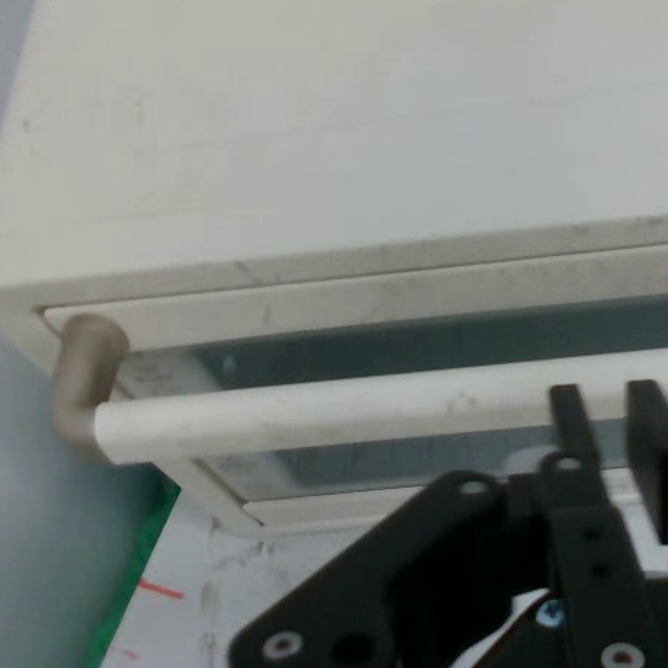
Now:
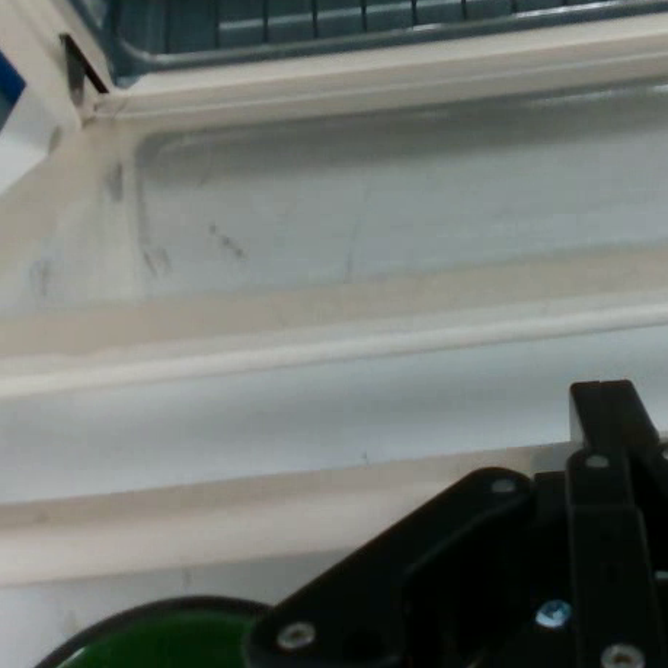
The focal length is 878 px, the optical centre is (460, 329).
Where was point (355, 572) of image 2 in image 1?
on the gripper
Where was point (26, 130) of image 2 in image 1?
[190, 509]
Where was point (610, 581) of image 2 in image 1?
on the gripper
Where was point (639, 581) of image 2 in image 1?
on the gripper
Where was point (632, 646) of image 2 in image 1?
on the gripper
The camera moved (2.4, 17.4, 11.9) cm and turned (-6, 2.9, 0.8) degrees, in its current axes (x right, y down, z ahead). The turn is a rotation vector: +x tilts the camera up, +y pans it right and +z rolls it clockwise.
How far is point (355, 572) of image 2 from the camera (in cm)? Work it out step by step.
Match in image 1: it moves with the camera, so can't triangulate
Depth by eye ≈ 12.0 cm
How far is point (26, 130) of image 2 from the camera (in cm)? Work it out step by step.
Match in image 1: (190, 509)
Lens distortion: small
Without the rotation = (190, 509) rotated by (6, -2.9, -0.8) degrees = (147, 421)
Parallax in y = 421 - 130 = 291 px
Pixels from centre = 421 - 329 = 92 px
Depth = (focal length · move down - pixels from centre · move ahead) / parallax = (878 · 17.4 - 92 · 11.9) / 291 = (15277.2 - 1094.8) / 291 = 14182.4 / 291 = 48.7 cm
